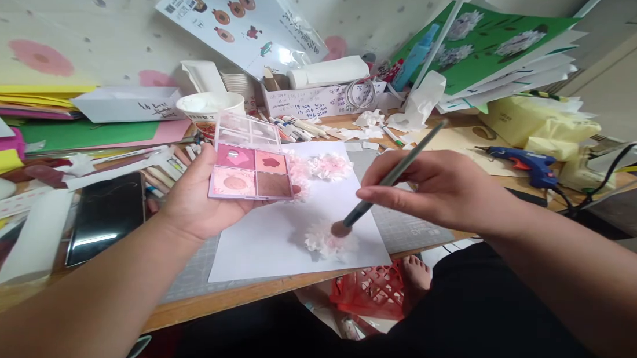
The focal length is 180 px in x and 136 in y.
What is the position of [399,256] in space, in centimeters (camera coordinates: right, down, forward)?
(10.2, 13.0, 23.6)

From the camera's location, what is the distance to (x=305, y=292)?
0.763 metres

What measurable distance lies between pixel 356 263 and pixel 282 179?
159mm

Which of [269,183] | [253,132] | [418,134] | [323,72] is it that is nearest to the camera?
[269,183]

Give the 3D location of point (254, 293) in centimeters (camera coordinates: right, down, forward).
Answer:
(-6.9, 16.4, 20.0)

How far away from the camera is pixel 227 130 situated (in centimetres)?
23.9

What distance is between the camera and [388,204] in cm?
12.8

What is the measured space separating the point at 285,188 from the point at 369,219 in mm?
137

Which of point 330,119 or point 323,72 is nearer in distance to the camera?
point 323,72

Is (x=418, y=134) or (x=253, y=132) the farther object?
(x=418, y=134)

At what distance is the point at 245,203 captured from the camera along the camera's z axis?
22.4 cm

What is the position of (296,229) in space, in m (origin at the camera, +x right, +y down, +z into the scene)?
(-0.031, 0.091, 0.251)

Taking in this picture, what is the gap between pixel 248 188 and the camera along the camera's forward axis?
194 millimetres

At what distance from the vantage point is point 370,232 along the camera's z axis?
9.88 inches

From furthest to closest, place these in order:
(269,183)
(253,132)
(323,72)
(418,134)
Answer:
(418,134) > (323,72) > (253,132) > (269,183)

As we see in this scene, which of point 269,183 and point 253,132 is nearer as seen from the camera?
point 269,183

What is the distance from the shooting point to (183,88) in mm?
441

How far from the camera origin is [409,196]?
12.3 cm

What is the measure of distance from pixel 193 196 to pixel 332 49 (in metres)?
0.590

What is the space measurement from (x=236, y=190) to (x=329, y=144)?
0.257m

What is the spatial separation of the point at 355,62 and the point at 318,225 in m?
0.472

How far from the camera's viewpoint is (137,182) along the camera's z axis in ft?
0.914

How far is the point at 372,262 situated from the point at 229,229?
0.626 feet
